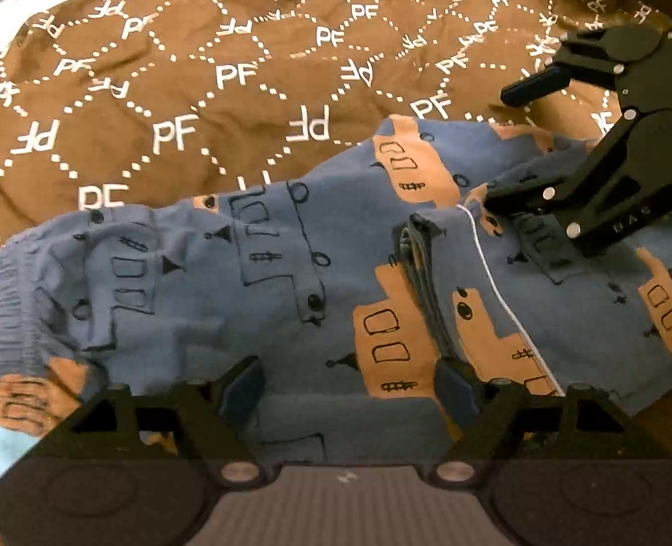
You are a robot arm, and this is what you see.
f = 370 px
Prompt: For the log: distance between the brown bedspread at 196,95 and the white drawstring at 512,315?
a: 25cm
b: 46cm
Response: a

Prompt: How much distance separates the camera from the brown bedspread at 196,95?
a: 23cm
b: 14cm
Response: a

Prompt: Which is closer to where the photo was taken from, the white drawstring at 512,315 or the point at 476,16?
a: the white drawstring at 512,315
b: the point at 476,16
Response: a

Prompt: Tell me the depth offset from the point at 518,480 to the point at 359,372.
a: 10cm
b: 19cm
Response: a

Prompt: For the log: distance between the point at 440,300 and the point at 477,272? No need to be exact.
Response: 3cm

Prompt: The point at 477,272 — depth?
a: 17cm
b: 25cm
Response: a

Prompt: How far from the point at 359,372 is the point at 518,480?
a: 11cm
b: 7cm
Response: a

